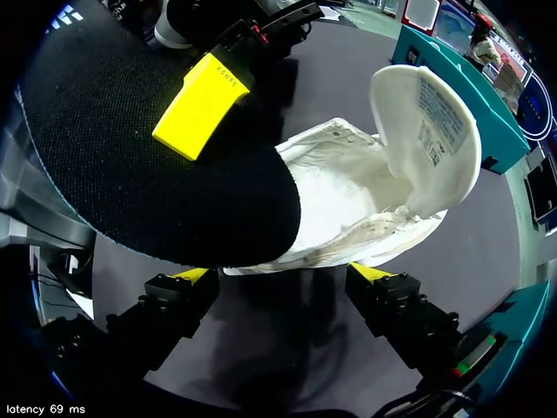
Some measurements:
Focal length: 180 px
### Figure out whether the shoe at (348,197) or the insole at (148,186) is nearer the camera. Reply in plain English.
The closer one is the insole.

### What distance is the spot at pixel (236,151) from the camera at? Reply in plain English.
About 8.3 cm from the camera.

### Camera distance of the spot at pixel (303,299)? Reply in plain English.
17.1 cm, roughly.

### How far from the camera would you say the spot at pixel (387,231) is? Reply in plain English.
About 10.0 cm.

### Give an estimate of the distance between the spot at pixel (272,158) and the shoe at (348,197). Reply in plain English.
It comes to 10.4 cm.

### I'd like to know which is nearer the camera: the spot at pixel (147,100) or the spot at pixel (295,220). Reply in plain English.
Should be the spot at pixel (147,100).

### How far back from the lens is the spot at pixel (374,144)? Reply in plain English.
It's 11.8 cm away.

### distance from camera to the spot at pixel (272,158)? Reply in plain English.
That's 10.2 cm.

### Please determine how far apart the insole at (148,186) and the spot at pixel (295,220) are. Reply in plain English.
They're about 8.4 cm apart.

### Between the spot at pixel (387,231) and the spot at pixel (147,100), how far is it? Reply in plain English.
13.7 cm or so.

